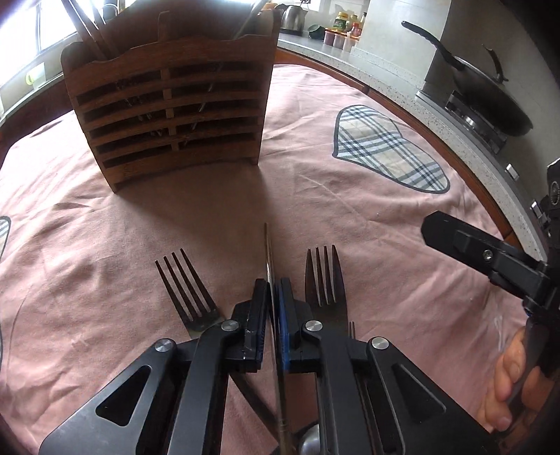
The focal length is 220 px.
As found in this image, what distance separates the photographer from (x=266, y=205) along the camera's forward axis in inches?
6.44

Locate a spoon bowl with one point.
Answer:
(312, 441)

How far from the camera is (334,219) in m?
0.165

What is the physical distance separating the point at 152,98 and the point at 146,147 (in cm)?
4.0

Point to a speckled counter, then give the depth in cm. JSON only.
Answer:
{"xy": [403, 77], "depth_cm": 50.7}

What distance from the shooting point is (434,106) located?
1.065 ft

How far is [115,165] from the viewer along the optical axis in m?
0.137

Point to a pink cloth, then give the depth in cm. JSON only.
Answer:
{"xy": [350, 210], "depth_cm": 17.3}

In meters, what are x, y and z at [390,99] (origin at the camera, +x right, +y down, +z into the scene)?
(0.266, -0.286, 0.358)

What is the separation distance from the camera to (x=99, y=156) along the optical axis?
12.3 cm

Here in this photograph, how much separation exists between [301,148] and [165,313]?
7.64 inches

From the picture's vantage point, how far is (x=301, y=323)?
84mm

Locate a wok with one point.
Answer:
(483, 95)

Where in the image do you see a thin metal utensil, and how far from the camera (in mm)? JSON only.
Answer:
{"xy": [268, 259], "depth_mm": 135}

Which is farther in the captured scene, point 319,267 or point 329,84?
point 329,84

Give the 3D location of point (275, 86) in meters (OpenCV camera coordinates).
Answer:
(0.011, -0.253, 0.321)

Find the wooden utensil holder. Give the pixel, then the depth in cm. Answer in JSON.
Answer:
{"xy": [168, 116], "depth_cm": 12.5}

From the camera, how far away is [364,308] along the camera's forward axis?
12.4 cm

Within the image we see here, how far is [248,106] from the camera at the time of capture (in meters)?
0.142

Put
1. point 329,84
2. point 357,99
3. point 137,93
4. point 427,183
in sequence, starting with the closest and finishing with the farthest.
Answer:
point 137,93
point 427,183
point 357,99
point 329,84

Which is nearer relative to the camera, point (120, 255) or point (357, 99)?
point (120, 255)
